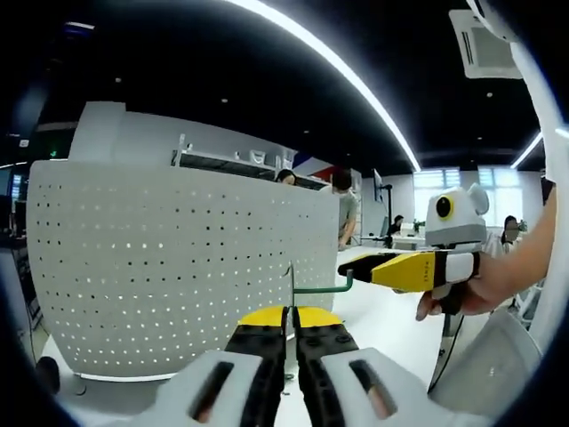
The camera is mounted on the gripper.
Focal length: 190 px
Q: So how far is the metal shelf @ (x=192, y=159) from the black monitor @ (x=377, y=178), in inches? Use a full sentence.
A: Taking depth into account, the metal shelf @ (x=192, y=159) and the black monitor @ (x=377, y=178) are 90.8 in apart.
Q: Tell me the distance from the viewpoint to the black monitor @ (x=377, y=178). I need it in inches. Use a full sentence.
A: Measured from the camera, the black monitor @ (x=377, y=178) is 76.5 in away.
